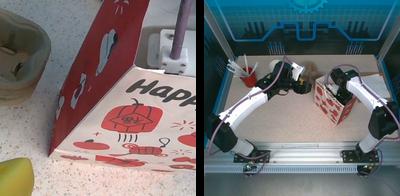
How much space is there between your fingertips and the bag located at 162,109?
about 7.9 cm
